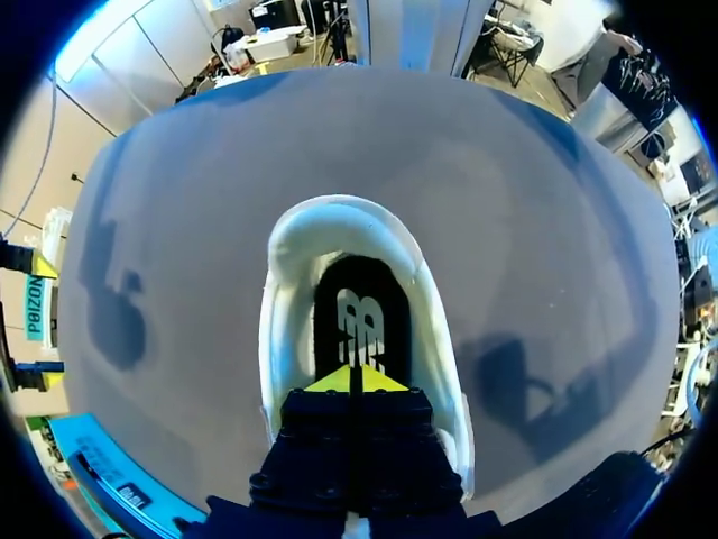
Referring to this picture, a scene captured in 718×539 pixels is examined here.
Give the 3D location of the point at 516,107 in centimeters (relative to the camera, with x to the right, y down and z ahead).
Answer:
(22.0, -23.1, 20.9)

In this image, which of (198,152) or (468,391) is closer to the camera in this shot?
(468,391)

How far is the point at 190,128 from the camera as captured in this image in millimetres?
235

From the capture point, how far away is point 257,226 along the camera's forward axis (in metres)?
0.20

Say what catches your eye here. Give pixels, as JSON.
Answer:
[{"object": "black insole", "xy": [360, 299]}]

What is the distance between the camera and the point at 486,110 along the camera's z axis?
20.8 centimetres

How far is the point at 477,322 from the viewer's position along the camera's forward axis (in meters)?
0.17

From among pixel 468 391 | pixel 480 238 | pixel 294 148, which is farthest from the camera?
pixel 294 148

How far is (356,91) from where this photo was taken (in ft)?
0.72

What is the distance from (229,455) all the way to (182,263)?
0.20 meters

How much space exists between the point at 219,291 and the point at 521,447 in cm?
33.2

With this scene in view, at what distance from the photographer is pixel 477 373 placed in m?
0.17

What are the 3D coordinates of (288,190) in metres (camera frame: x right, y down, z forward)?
(-0.063, -0.077, 0.201)

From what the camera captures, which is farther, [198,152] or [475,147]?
[198,152]

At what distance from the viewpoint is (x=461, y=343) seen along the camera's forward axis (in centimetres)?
17.0

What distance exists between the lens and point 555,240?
6.99 inches

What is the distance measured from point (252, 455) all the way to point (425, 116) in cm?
38.9

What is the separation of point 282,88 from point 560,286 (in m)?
0.40
